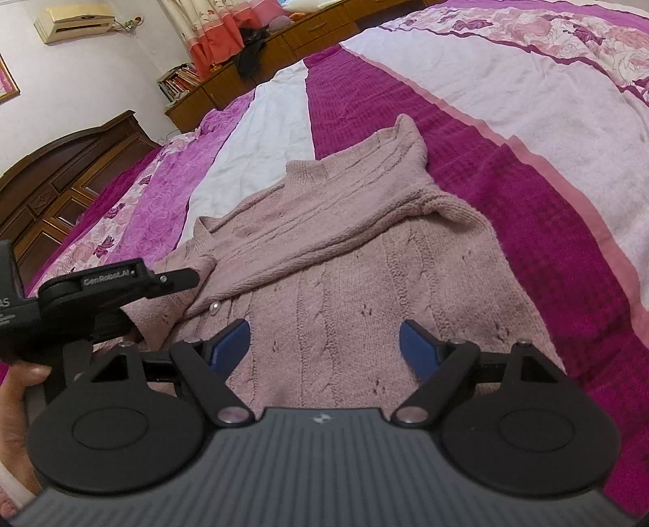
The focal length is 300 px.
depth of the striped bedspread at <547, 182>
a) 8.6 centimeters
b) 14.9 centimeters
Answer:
b
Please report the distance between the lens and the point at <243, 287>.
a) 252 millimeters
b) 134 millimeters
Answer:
a
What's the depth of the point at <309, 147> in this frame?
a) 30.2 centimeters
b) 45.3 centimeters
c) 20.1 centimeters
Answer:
b
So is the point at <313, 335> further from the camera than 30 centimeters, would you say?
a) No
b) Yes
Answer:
a
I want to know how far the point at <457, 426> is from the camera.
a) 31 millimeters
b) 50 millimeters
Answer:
b
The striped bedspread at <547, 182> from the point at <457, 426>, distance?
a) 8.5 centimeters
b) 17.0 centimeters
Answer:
b
